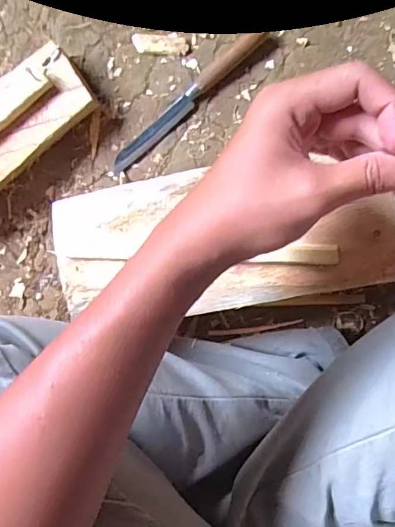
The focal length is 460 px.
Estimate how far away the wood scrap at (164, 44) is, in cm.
49.4
